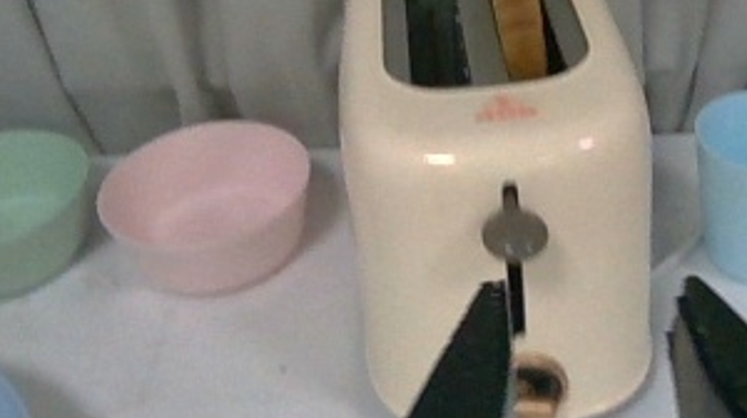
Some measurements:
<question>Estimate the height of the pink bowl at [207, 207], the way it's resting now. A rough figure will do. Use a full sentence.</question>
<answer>In this pose, the height of the pink bowl at [207, 207] is 0.04m.</answer>
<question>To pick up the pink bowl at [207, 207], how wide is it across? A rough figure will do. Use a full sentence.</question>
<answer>For the pink bowl at [207, 207], the width is 0.12m.</answer>
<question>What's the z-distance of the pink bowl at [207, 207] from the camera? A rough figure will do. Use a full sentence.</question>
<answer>From the viewpoint of this photo, the pink bowl at [207, 207] is 0.60m away.</answer>
